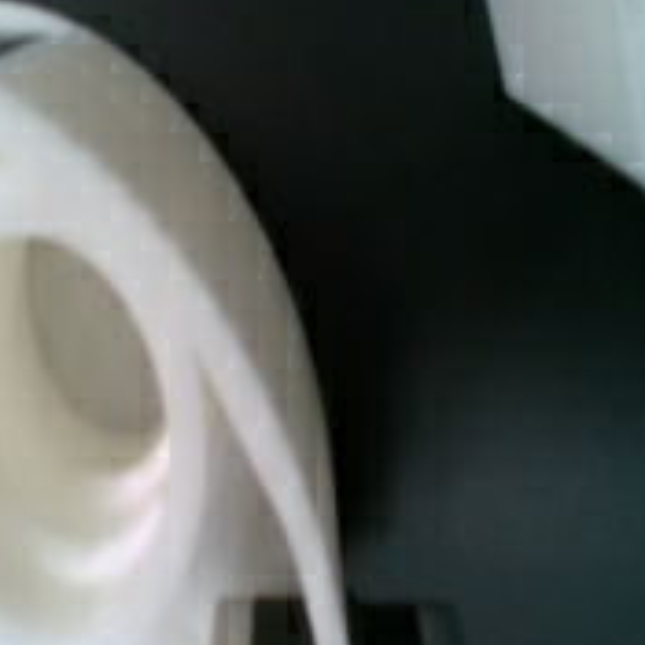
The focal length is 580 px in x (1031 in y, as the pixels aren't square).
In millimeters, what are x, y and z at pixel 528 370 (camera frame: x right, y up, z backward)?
(32, -4, -93)

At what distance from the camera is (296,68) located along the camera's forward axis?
8.3cm

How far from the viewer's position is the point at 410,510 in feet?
0.32

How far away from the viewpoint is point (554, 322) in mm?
92

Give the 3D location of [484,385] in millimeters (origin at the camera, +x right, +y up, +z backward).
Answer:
(26, -6, -93)

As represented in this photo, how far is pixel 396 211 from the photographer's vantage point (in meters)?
0.09

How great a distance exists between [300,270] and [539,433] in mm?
41

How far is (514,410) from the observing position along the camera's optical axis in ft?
0.31

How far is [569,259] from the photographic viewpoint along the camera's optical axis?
0.296 feet

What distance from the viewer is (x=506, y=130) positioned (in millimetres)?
86

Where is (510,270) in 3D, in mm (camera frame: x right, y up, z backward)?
(28, 4, -90)

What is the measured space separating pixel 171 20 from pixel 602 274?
67mm

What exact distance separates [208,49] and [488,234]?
0.04m

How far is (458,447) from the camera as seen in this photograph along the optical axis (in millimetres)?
95

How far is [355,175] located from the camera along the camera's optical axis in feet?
0.28

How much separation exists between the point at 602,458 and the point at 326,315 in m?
0.05

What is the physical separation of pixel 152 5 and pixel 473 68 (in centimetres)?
4.5
